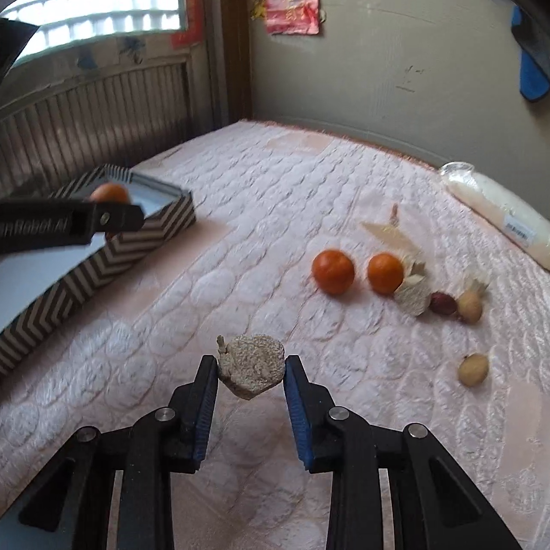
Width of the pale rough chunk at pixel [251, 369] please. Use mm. 29 millimeters
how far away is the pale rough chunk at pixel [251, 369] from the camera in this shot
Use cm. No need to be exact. 11 centimeters
